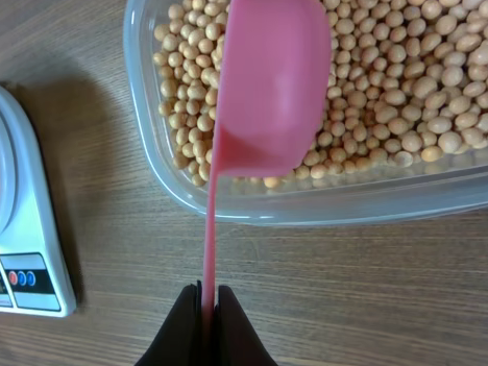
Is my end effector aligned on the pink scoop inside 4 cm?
no

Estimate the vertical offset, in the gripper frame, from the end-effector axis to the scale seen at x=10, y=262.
down: 12.5 cm

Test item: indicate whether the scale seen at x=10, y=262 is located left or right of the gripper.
left

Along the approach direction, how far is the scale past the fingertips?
17.2 cm

